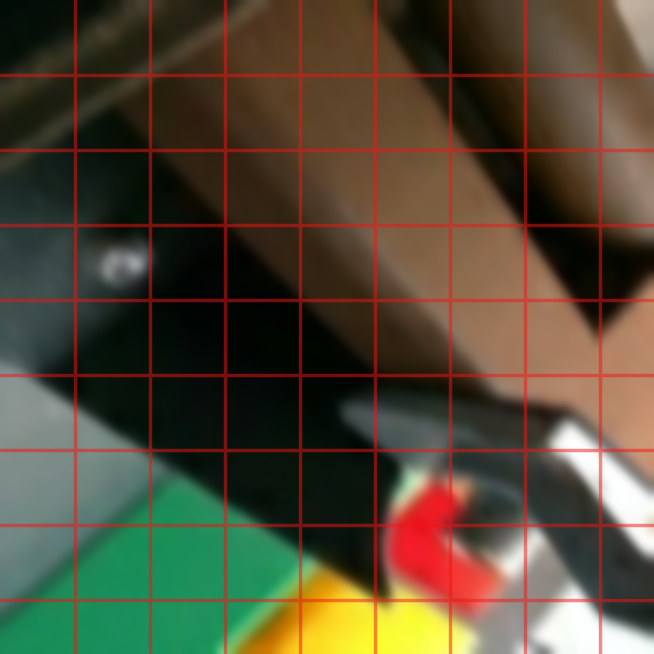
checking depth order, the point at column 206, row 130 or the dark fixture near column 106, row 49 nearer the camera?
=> the dark fixture near column 106, row 49
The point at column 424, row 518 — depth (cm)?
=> 37.9 centimetres
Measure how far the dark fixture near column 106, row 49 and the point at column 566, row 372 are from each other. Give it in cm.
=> 9.1 centimetres
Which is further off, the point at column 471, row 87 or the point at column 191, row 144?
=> the point at column 471, row 87
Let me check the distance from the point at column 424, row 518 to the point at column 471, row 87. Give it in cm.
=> 28.6 centimetres
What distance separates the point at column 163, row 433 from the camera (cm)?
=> 15.1 centimetres
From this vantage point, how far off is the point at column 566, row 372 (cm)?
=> 13.3 centimetres
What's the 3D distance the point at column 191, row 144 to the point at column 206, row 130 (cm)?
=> 0.6 centimetres
